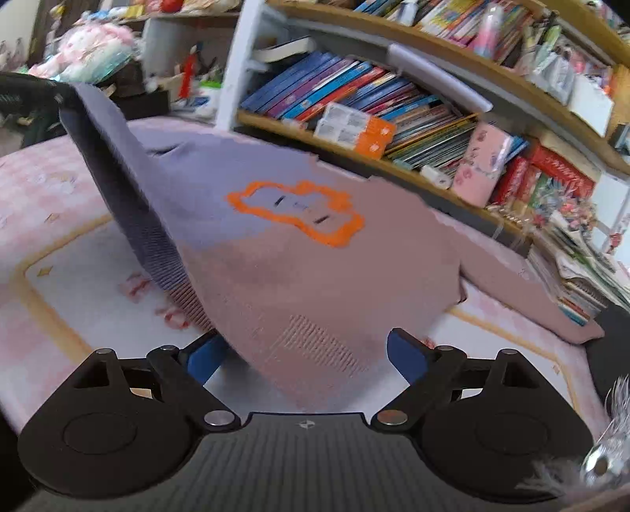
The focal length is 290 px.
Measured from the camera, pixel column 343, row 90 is 55.7 cm away.
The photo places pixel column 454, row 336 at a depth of 22.0 cm.
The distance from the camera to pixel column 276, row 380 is 12.9 cm.
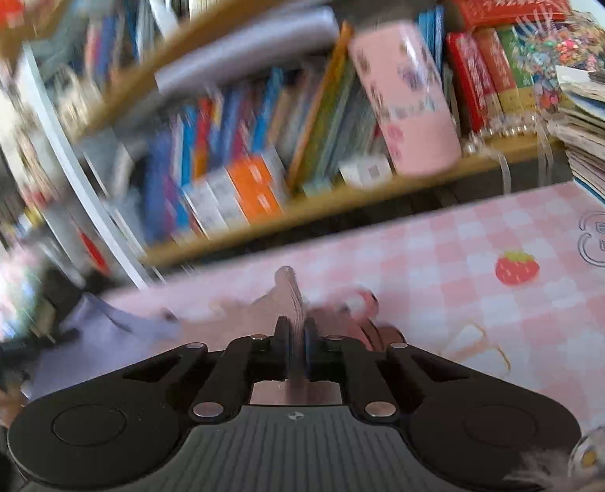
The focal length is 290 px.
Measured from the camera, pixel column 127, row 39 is 34.0 cm away.
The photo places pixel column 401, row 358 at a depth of 7.8 cm.
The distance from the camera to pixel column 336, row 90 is 33.4 cm.
